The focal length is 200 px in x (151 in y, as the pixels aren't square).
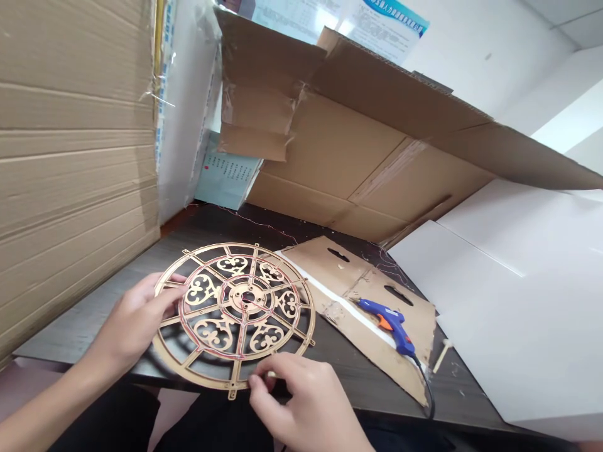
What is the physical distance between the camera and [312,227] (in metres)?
0.767

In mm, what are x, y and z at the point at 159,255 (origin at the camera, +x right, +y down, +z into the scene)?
(-262, 72, 348)

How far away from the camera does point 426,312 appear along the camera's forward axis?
0.548 m

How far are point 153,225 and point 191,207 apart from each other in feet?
0.755

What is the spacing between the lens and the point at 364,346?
14.20 inches

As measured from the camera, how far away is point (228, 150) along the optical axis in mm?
494

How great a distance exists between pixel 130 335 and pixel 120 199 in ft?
0.714

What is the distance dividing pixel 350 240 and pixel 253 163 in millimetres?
522

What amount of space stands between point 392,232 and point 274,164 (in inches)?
22.23

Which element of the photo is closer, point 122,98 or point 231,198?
point 122,98

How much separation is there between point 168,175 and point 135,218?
130 millimetres

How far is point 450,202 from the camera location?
71.1 centimetres

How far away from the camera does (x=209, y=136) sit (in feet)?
1.554

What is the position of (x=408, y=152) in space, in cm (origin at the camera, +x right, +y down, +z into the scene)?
(29.0, -26.9, 58.0)

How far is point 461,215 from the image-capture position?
0.685 meters

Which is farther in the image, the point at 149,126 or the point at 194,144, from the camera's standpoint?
the point at 194,144

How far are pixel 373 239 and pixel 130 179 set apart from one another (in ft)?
2.687

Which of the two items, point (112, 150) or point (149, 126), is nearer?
point (112, 150)

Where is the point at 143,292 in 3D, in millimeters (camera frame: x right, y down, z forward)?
(-187, 105, 221)

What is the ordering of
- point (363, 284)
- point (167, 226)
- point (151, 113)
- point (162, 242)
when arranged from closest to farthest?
point (151, 113), point (162, 242), point (167, 226), point (363, 284)

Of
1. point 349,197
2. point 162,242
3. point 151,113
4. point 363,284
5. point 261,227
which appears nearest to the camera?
point 151,113

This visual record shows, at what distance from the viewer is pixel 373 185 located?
2.163ft

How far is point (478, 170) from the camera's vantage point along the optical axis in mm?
613
